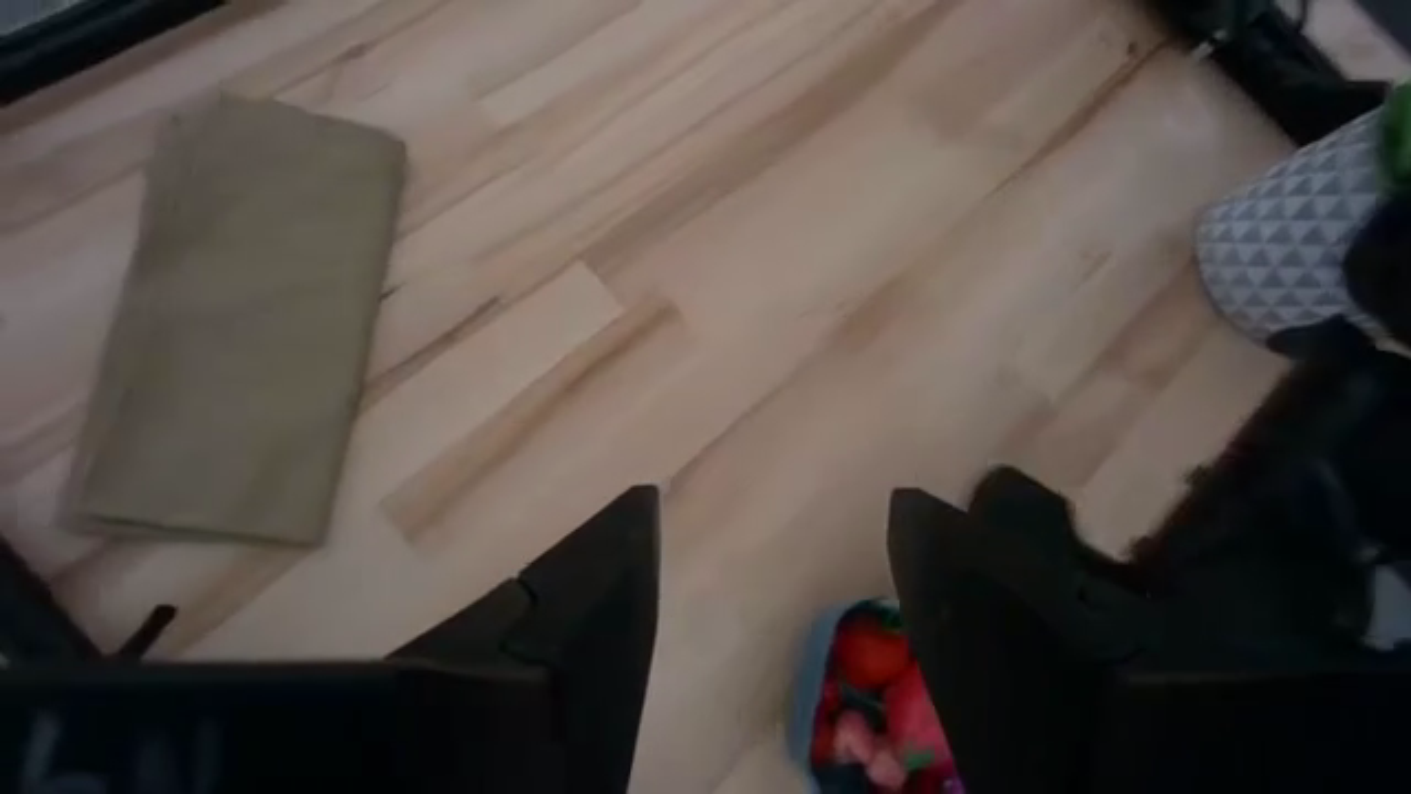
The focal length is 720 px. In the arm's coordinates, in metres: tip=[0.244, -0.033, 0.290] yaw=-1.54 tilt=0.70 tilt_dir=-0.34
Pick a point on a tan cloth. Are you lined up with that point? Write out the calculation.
Tan cloth: at (223, 406)
Where the gripper would land, going straight down: (572, 593)
Offset right in the image ≈ -0.181 m
Offset up in the image ≈ 0.091 m
Image right, in the arm's axes = (cos(yaw), sin(yaw)) = (cos(-1.54), sin(-1.54)) = (0.031, -1.000)
Image up, in the arm's axes = (-sin(yaw), cos(yaw)) = (1.000, 0.031)
Move = offset right × image right + offset up × image up = -0.181 × (0.031, -1.000) + 0.091 × (1.000, 0.031) = (0.085, 0.184) m
New position = tip + move = (0.244, -0.033) + (0.085, 0.184) = (0.329, 0.151) m
Length of the move = √(0.085² + 0.184²) = 0.203 m
Lined up (within 0.02 m)? 0.203 ≥ 0.02, so no
